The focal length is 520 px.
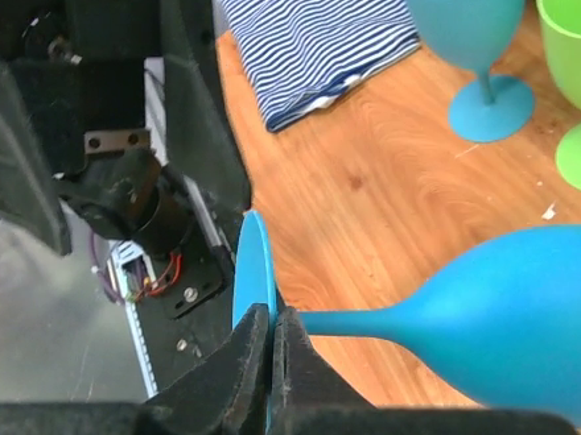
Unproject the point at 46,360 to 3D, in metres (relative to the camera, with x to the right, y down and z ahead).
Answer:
(-0.277, 0.163, 0.573)

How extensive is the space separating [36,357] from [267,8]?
511 millimetres

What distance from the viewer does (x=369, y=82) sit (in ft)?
1.823

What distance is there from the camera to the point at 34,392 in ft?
1.828

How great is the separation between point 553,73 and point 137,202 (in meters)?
0.341

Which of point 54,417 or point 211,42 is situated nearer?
point 54,417

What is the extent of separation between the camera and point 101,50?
0.751ft

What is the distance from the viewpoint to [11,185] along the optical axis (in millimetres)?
191

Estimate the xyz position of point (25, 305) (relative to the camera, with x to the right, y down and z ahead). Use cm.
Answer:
(-33.1, 11.0, 63.7)

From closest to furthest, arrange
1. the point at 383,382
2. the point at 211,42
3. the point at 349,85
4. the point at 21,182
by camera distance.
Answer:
the point at 21,182 → the point at 211,42 → the point at 383,382 → the point at 349,85

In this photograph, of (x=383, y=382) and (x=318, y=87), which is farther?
(x=318, y=87)

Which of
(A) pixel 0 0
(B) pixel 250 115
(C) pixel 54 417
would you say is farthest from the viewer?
(B) pixel 250 115

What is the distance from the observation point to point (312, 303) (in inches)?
18.02

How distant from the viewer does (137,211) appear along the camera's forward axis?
1.541 feet

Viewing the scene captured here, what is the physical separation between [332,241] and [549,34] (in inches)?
9.84

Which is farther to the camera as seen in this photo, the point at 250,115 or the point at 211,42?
the point at 250,115

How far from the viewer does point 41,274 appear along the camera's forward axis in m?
0.651

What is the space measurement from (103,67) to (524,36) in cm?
41.3

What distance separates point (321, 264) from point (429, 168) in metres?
0.132

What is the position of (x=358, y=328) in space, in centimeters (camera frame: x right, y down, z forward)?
(2.3, 3.8, 17.4)

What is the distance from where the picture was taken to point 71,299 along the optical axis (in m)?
0.602

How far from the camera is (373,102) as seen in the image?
539 millimetres

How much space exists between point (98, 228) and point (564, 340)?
409 mm
